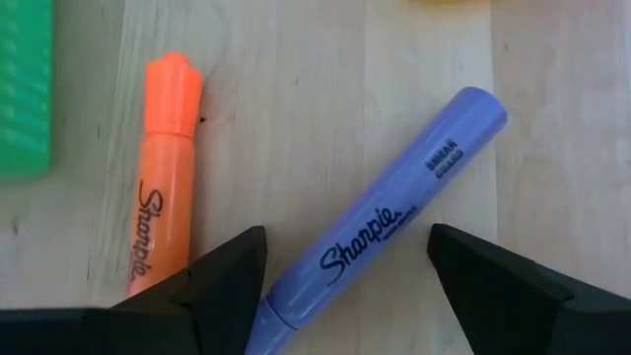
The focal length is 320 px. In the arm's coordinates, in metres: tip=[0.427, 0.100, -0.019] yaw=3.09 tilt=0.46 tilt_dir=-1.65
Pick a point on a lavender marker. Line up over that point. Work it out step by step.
Lavender marker: pixel (395, 213)
Spot straight below the gripper: (347, 236)
Error right in the image ≈ 0.012 m
Error up in the image ≈ 0.008 m
Image right, in the arm's axes = (cos(yaw), sin(yaw)) = (cos(3.09), sin(3.09)) = (-0.999, 0.052)
Image up, in the arm's axes = (-sin(yaw), cos(yaw)) = (-0.052, -0.999)
Move = error right × image right + error up × image up = 0.012 × (-0.999, 0.052) + 0.008 × (-0.052, -0.999) = (-0.012, -0.007) m
Goal = tip + move = (0.427, 0.100) + (-0.012, -0.007) = (0.415, 0.093) m
Distance to move = √((-0.012)² + (-0.007)²) = 0.014 m
Lined up before the move (within 0.02 m)? 0.014 < 0.02, so yes
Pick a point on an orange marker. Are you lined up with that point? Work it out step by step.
Orange marker: pixel (162, 169)
Spot straight below the gripper: (347, 236)
Error right in the image ≈ -0.056 m
Error up in the image ≈ 0.021 m
Image right, in the arm's axes = (cos(yaw), sin(yaw)) = (cos(3.09), sin(3.09)) = (-0.999, 0.052)
Image up, in the arm's axes = (-sin(yaw), cos(yaw)) = (-0.052, -0.999)
Move = error right × image right + error up × image up = -0.056 × (-0.999, 0.052) + 0.021 × (-0.052, -0.999) = (0.055, -0.024) m
Goal = tip + move = (0.427, 0.100) + (0.055, -0.024) = (0.482, 0.076) m
Distance to move = √(0.055² + (-0.024)²) = 0.060 m
Lined up (within 0.02 m)? 0.060 ≥ 0.02, so no
